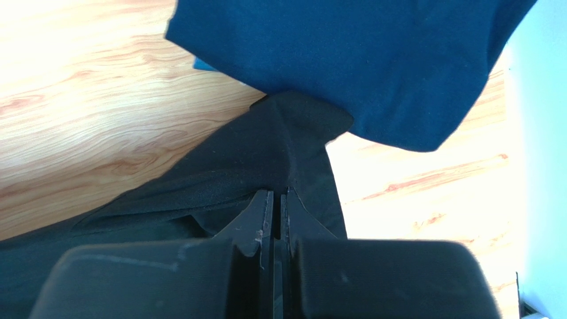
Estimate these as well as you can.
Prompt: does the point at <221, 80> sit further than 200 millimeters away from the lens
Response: yes

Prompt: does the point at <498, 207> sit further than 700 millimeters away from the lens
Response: no

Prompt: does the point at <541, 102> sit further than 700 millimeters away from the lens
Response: no

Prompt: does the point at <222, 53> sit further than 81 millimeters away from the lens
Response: yes

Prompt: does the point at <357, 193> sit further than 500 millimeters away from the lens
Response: no

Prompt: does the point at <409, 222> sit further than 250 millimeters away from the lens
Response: yes

